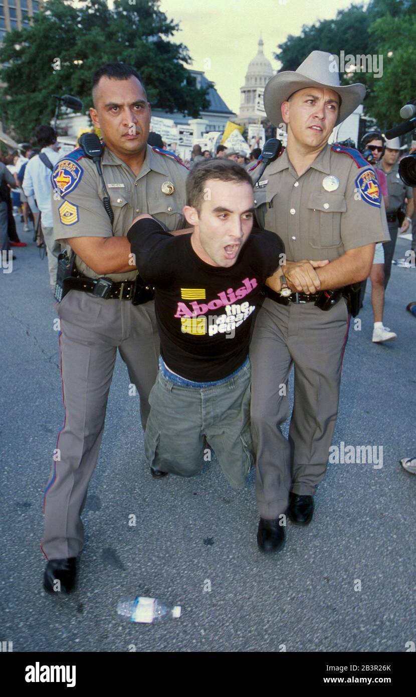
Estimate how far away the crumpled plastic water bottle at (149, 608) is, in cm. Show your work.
Edges: (116, 608), (181, 612)
Physical size: about 27.5 cm
Size in pixels = sqrt((181 - 116)^2 + (612 - 608)^2) = 65 px
Focal length: about 540 px
Depth = focal length * physical size / size in pixels = 540 * 27.5 / 65 = 228.5 cm
